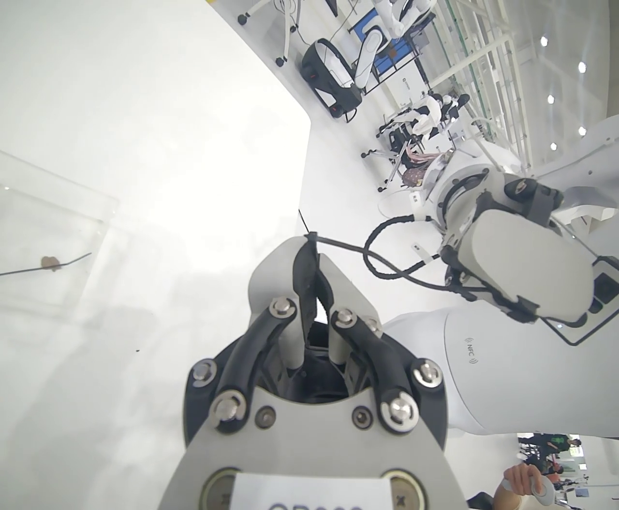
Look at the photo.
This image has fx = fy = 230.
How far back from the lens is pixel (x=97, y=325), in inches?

About 7.1 in from the camera.

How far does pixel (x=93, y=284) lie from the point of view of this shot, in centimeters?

Roughly 18.5 cm from the viewpoint.

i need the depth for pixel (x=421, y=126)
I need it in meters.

Its depth is about 3.332 m.

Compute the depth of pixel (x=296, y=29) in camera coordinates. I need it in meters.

Maybe 2.449 m.

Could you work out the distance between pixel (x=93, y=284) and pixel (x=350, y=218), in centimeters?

About 208.6 cm, straight-line.

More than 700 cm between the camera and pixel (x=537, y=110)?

no

